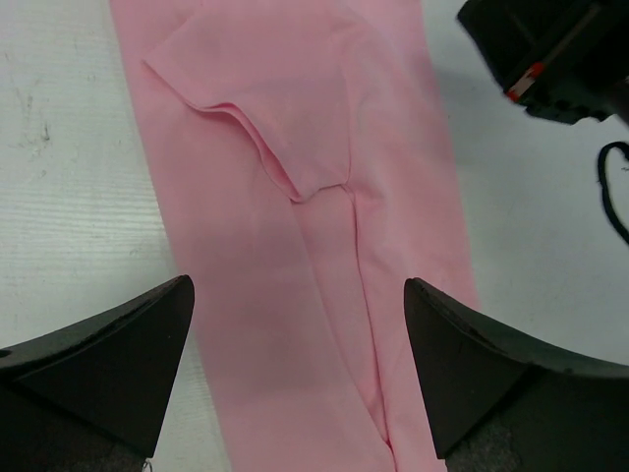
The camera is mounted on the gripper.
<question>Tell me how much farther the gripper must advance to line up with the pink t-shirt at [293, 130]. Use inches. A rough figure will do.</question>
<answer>6 inches</answer>
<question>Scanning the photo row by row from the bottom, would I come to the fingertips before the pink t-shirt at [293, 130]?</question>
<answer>yes</answer>
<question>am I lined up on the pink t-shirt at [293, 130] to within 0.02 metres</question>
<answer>no</answer>
